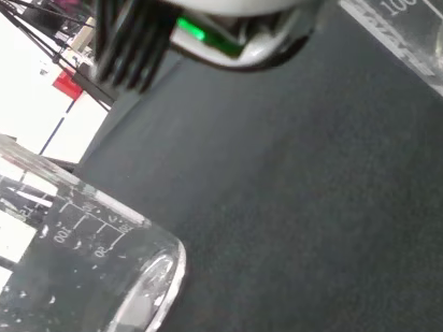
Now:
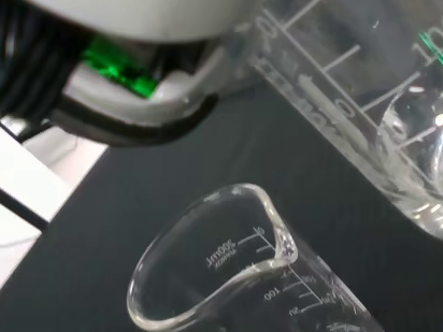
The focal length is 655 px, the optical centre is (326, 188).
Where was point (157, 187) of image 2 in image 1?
hidden
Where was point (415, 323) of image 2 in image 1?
[209, 222]
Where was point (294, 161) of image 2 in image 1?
[167, 129]
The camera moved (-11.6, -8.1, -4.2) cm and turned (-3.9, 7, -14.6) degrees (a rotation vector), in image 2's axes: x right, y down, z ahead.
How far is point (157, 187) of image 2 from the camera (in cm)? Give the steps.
Match in image 1: hidden, so can't triangulate
Depth by eye: about 54.7 cm
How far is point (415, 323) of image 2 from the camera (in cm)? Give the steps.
Match in image 1: (209, 222)
Lens distortion: small
Without the rotation = (209, 222) rotated by (3.9, -7, 14.6) degrees = (126, 136)
Parallax in x = 126 - 415 = -289 px
Pixels from centre = 126 - 326 = -200 px
Depth = (focal length * move right - pixels from centre * move ahead) / parallax = (655 * (-11.6) - (-200) * (-4.2)) / (-289) = (-7598 - 840) / (-289) = -8438 / (-289) = 29.2 cm
